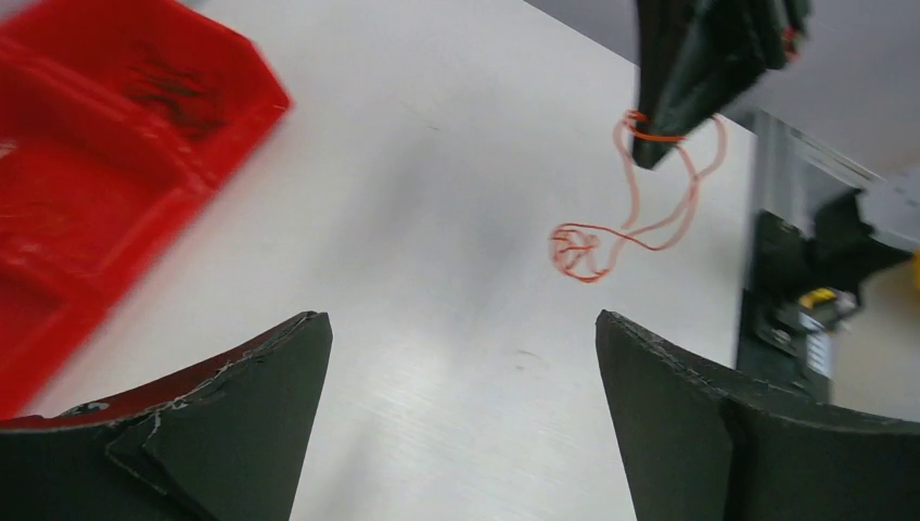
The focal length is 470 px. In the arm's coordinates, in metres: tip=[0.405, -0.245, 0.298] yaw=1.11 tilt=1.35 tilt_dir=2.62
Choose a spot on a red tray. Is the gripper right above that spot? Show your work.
Red tray: at (132, 160)
Going straight down, the gripper lands at: (371, 430)
Offset right in the picture ≈ -0.217 m
Offset up in the picture ≈ 0.192 m
Picture right, in the arm's axes = (cos(yaw), sin(yaw)) = (cos(1.11), sin(1.11)) = (0.445, 0.896)
Picture up, in the arm's axes = (-sin(yaw), cos(yaw)) = (-0.896, 0.445)
Move = offset right × picture right + offset up × picture up = -0.217 × (0.445, 0.896) + 0.192 × (-0.896, 0.445) = (-0.269, -0.109) m
New position = tip + move = (0.405, -0.245) + (-0.269, -0.109) = (0.136, -0.354) m
Length of the move = √((-0.269)² + (-0.109)²) = 0.290 m
Lined up (within 0.02 m)? 0.290 ≥ 0.02, so no
